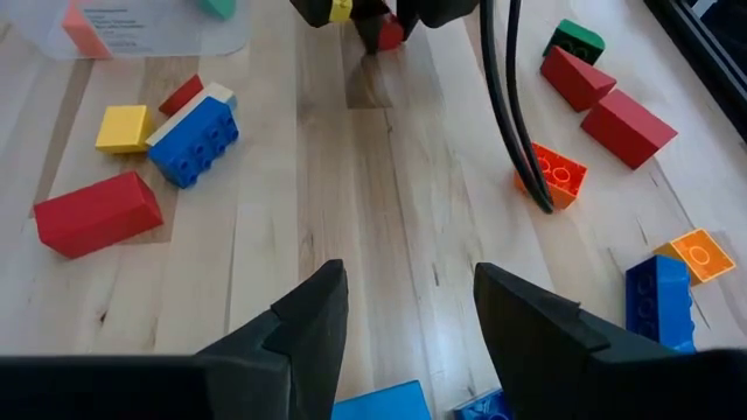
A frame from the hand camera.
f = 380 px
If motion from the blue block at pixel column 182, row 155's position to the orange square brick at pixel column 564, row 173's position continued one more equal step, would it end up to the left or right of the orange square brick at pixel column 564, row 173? right
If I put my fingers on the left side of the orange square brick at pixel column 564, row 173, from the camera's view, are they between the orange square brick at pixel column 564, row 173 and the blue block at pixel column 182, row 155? yes
